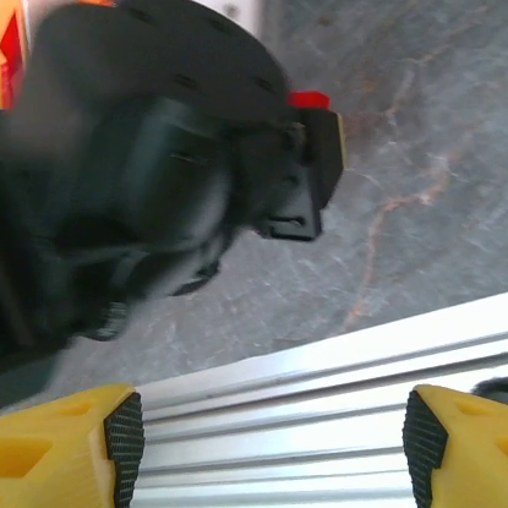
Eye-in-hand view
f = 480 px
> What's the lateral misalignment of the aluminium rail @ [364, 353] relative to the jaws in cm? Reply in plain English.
Close to 6.9 cm right.
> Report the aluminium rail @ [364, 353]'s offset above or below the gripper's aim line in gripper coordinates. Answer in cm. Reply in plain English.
It's 16.7 cm down in the gripper's frame.
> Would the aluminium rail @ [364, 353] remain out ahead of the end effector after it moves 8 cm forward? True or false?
true
